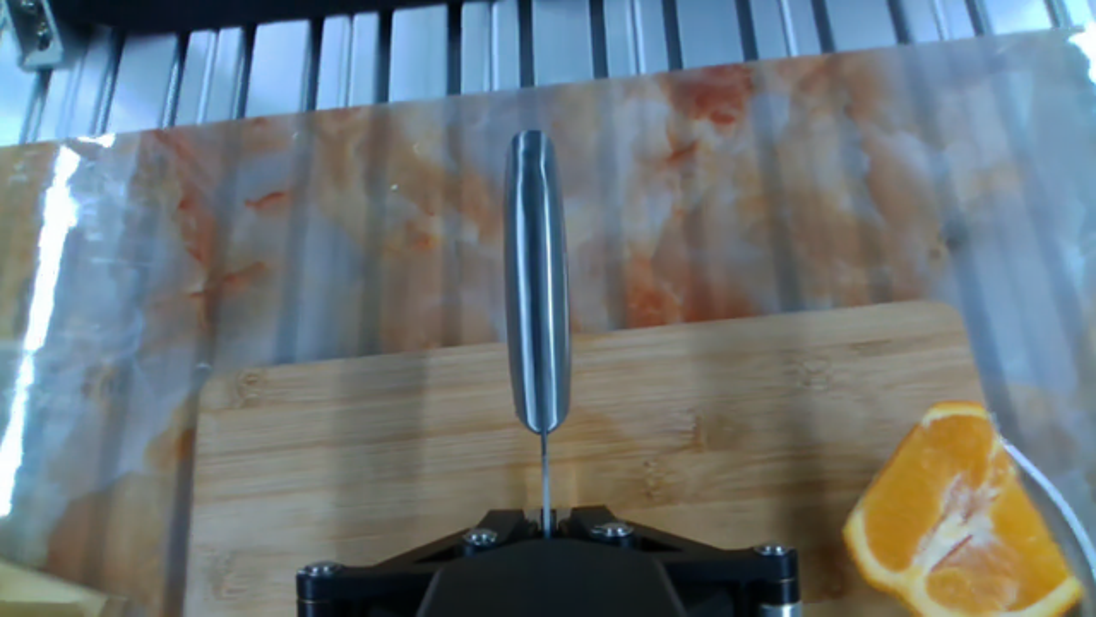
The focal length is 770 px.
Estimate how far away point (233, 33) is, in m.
0.45
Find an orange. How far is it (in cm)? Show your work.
Location: (949, 540)
Edge pixels: (867, 580), (1025, 494)
Size in the image = √((1025 − 867)² + (580 − 494)²) = 180 px
Physical size ≈ 6.1 cm
Depth = focal length × physical size / size in the image = 770 × 6.1 / 180 = 26.1 cm
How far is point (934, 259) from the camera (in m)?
0.36
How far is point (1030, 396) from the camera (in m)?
0.34
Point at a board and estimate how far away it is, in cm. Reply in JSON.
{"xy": [728, 436], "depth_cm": 32.3}
